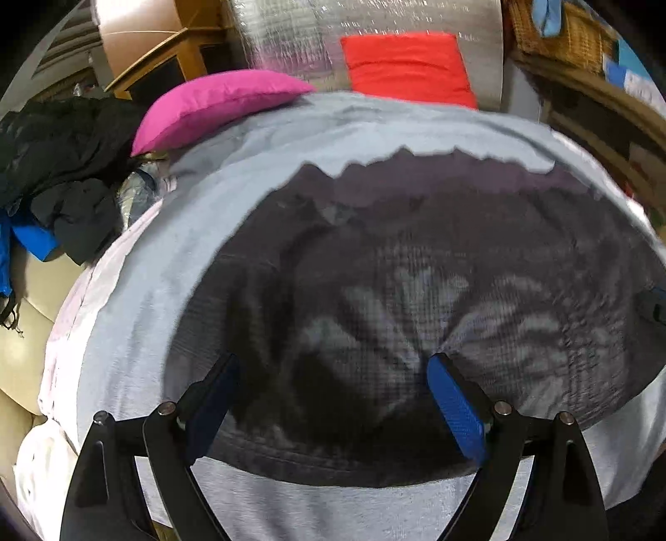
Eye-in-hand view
**Question:** Distance, pixel (x=208, y=334) to the light grey sheet at (x=137, y=300)?
**Answer:** Best guess: 0.221 m.

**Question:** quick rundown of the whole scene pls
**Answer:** A wide-angle view of a cluttered room with a dark piece of fabric spread out over a light grey sheet. Cushions sit at the far side, a pile of dark clothes is on the left, and wooden shelving with a wicker basket is on the right. Two black gripper fingers with blue pads reach in from the bottom.

**Question:** How far is the dark grey checked garment at (x=416, y=291) from me, looking through this camera?
**Answer:** 0.126 m or so.

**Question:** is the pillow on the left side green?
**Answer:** No, it's bright pink.

**Question:** In this picture, how far from the camera is pixel (x=235, y=345)?
**Answer:** 0.130 m from the camera.

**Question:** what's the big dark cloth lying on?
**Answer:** It's lying on a light grey sheet.

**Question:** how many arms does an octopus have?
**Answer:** An octopus has eight arms.

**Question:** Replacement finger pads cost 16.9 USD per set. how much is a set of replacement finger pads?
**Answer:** 16.9 USD

